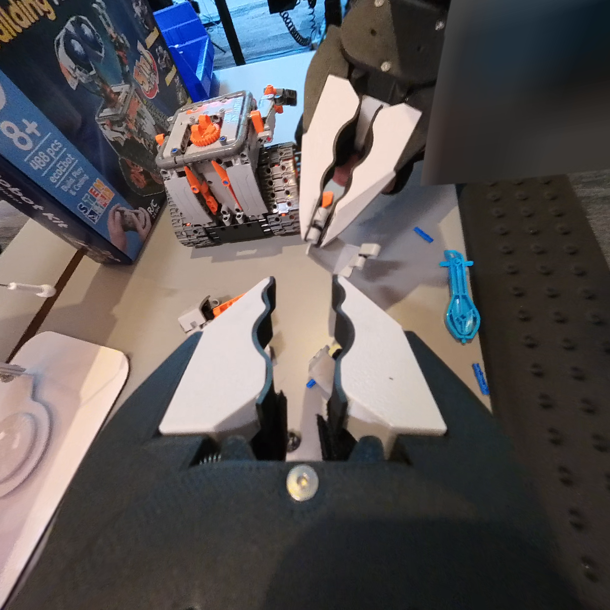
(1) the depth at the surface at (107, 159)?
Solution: 11.8 inches.
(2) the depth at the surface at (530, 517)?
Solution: 1.9 inches.
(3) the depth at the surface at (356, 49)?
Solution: 6.2 inches.
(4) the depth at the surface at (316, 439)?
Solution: 8.3 inches.
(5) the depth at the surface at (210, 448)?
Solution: 2.5 inches.
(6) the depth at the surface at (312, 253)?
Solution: 7.0 inches.
